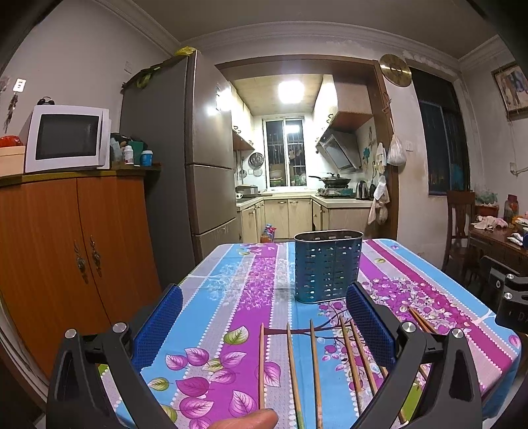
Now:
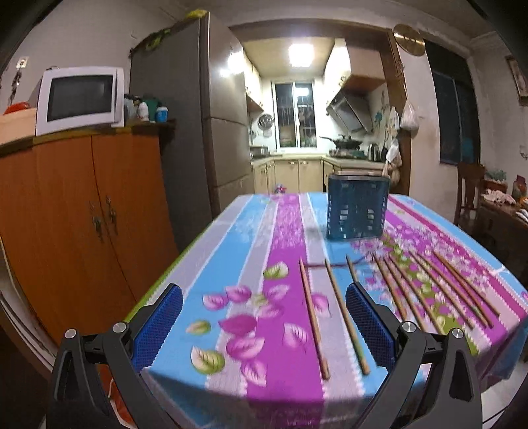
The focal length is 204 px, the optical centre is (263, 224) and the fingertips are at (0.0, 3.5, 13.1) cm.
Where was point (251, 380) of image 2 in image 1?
out of view
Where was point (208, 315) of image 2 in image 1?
[168, 374]
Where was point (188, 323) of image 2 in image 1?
[151, 379]
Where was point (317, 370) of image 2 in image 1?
out of view
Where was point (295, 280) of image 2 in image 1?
[253, 346]
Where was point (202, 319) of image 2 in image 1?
[162, 378]
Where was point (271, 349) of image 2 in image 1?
[217, 412]
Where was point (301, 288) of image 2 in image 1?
[256, 355]
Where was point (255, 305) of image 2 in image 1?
[210, 369]
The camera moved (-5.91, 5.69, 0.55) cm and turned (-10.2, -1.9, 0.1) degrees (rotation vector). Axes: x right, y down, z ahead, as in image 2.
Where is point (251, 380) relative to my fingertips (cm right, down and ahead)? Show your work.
In image 1: out of view, so can't triangulate
Depth ≈ 16.3 cm
Right of the camera ≈ -1.2 cm
Down from the camera ≈ 16.0 cm
From the fingertips = (right, down, depth) − fingertips = (-1.2, 16.0, 16.3) − (0.0, 3.5, 13.1) = (-1.2, 12.5, 3.2) cm
Between the fingers? no
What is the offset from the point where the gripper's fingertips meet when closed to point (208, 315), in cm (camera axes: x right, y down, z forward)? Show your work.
In image 1: (168, 374)
Lens distortion: too large to triangulate
Depth ≈ 25.6 cm
Right of the camera ≈ -7.6 cm
Down from the camera ≈ 12.7 cm
From the fingertips = (right, down, depth) − fingertips = (-7.6, 12.7, 25.6) − (0.0, 3.5, 13.1) = (-7.6, 9.2, 12.5) cm
Between the fingers? no
